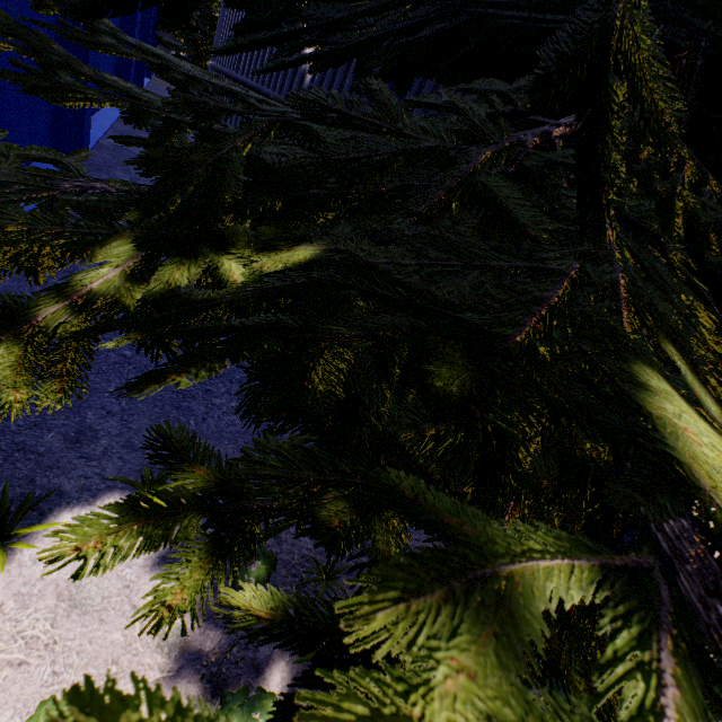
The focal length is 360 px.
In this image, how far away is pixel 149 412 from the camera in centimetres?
333

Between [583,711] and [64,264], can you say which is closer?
[583,711]

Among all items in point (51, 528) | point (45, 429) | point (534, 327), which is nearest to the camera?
point (534, 327)

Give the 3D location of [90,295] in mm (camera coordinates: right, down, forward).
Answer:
(-1163, -284, 1554)

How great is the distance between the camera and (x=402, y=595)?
18.4 inches

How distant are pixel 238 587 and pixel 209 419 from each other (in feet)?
5.40

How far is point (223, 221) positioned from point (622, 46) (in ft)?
5.23

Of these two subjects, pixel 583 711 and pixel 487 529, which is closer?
pixel 583 711

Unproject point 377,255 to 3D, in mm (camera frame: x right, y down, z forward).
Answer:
(65, -416, 1424)

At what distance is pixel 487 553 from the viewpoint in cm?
54

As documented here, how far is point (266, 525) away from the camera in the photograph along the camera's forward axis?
1.21 meters

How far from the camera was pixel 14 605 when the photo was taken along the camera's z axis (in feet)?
6.40

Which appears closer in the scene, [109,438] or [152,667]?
[152,667]

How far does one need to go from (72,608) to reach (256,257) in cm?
224

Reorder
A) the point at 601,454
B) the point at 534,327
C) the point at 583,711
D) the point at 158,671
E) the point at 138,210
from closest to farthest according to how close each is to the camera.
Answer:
the point at 583,711 → the point at 534,327 → the point at 601,454 → the point at 138,210 → the point at 158,671

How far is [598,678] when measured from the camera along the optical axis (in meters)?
0.43

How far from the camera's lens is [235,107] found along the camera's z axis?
2146mm

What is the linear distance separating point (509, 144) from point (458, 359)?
216 centimetres

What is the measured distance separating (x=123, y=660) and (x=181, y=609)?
1.52m

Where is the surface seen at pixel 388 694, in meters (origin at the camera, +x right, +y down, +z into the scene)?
(0.03, 0.35, 0.38)

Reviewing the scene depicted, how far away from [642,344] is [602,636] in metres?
1.23

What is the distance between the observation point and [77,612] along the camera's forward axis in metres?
2.04

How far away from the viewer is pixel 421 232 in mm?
1604
